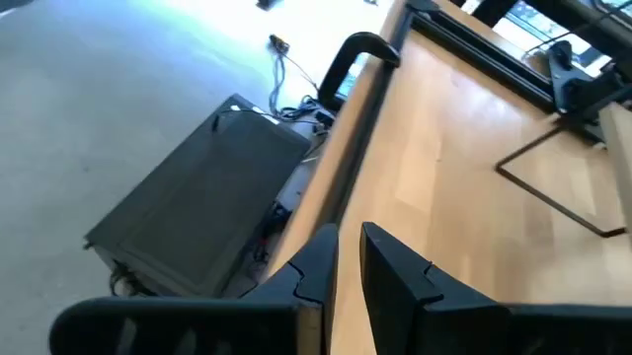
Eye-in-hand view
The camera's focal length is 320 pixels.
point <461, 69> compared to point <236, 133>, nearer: point <461, 69>
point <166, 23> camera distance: 145.2 cm
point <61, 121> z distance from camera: 107.2 cm
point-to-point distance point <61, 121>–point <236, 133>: 77.5 cm
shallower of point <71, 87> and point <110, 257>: point <110, 257>
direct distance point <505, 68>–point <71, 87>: 136.2 cm
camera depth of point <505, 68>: 56.6 cm
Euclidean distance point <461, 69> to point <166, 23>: 141.5 cm
